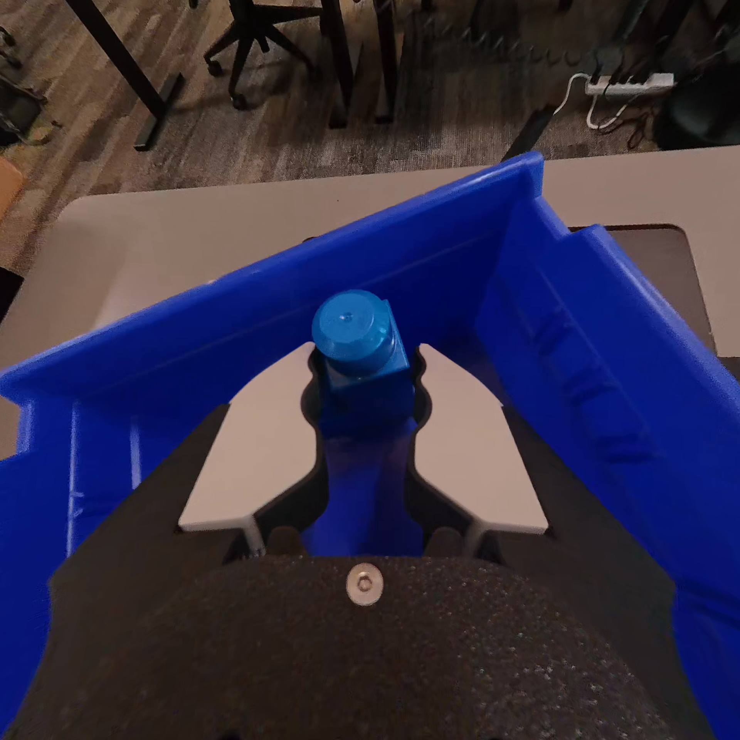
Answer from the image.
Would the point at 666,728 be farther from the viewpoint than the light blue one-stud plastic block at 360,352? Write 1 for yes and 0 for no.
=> 0
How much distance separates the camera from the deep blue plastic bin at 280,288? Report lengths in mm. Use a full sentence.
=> The camera is separated from the deep blue plastic bin at 280,288 by 117 mm.
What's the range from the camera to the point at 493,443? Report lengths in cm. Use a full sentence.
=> In camera coordinates, the point at 493,443 has a depth of 8 cm.
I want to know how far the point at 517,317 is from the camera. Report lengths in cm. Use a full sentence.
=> The range from the camera to the point at 517,317 is 14 cm.
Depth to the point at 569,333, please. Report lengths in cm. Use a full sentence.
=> Seen from the camera, the point at 569,333 lies at a depth of 11 cm.
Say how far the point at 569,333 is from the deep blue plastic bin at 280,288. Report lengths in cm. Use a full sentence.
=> The vector from the point at 569,333 to the deep blue plastic bin at 280,288 has a length of 11 cm.
